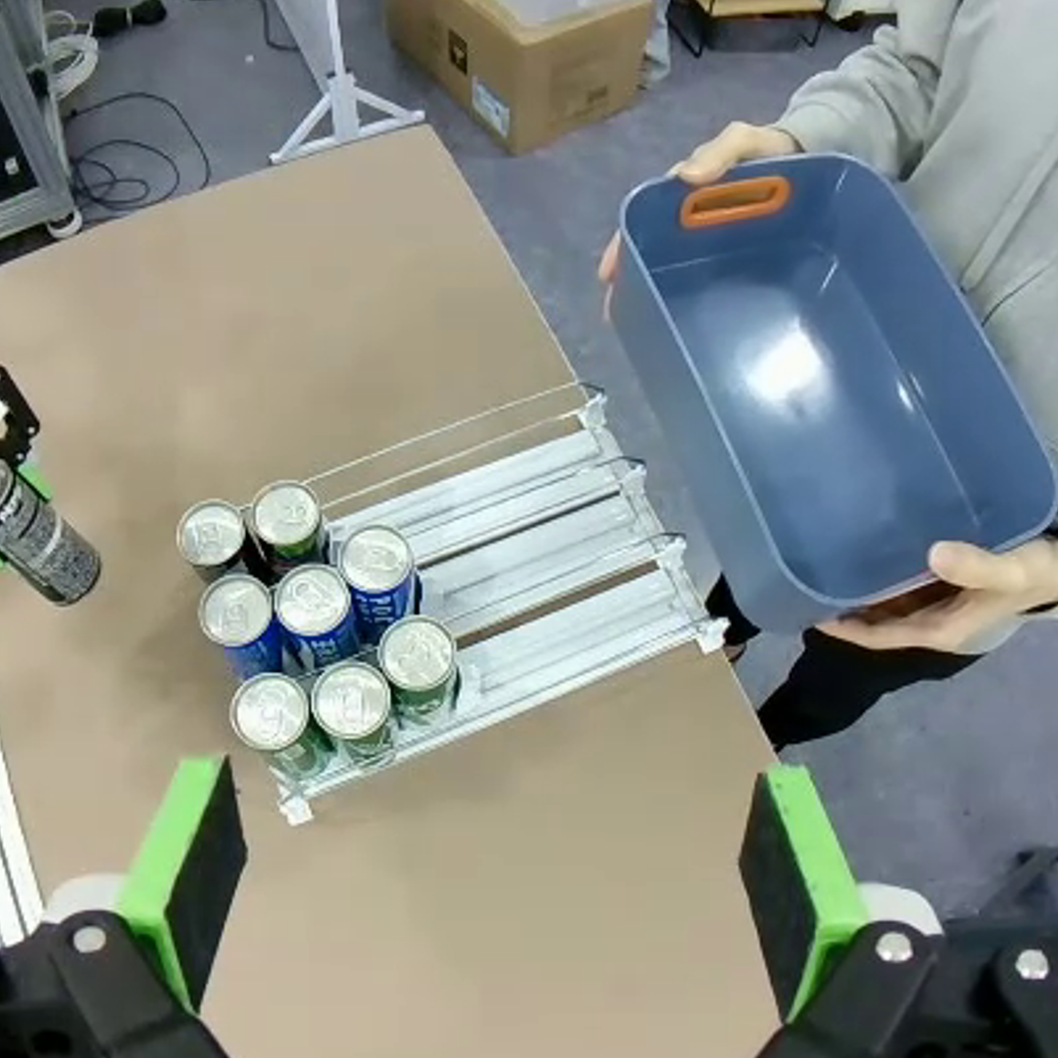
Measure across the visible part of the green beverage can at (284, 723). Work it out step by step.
Real span ≈ 4.5 cm
Edge pixels: (258, 750), (307, 701)
Span in pixels = √((307 − 258)² + (750 − 701)²) = 69 px
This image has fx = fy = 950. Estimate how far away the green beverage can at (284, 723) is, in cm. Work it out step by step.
Depth = focal length × real span / span in pixels = 950 × 4.5 / 69 = 62.0 cm
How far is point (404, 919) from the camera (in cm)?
67.8
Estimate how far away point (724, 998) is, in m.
0.65
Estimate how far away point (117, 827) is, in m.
0.70
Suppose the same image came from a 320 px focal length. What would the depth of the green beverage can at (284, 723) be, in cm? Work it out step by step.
Depth = focal length × real span / span in pixels = 320 × 4.5 / 69 = 20.9 cm
